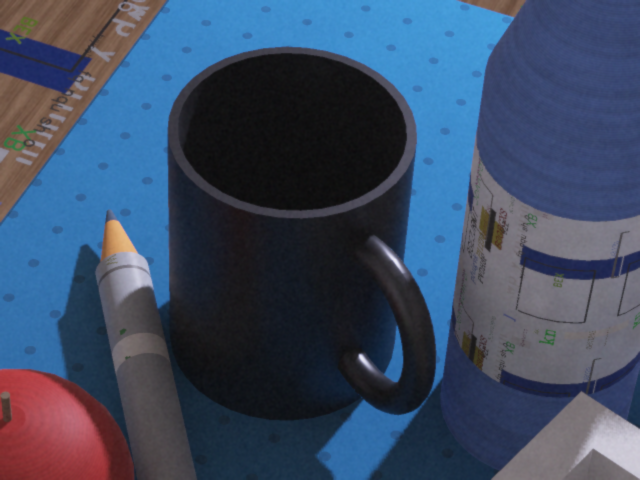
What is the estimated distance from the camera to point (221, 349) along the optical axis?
0.631 m

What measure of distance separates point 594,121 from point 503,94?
0.090ft

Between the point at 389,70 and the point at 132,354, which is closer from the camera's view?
the point at 132,354

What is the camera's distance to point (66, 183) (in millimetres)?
717

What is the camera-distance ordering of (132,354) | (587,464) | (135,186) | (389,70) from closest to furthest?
1. (587,464)
2. (132,354)
3. (135,186)
4. (389,70)

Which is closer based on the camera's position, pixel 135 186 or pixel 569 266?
pixel 569 266

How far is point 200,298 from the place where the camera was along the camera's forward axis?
0.622 meters

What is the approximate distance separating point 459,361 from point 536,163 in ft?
0.324

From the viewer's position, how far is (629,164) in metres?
0.539

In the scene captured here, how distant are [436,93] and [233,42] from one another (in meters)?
0.080

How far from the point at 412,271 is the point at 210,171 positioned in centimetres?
8.5

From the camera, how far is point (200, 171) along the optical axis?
2.123 feet

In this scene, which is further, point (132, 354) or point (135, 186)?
point (135, 186)

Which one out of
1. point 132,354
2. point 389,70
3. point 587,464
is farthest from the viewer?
point 389,70

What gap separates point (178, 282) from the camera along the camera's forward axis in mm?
632

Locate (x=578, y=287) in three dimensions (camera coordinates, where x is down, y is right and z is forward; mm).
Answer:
(13, 72, 572)

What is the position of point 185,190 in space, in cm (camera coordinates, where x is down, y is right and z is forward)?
(-1.4, -3.9, 59.7)

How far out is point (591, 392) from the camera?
0.609 metres

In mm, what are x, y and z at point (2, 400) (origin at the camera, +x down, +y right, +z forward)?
(44, -86, 556)

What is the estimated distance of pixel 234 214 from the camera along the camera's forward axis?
586mm

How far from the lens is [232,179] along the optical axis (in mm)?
663

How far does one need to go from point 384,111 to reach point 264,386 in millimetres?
93

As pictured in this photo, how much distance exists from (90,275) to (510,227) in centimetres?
17.8
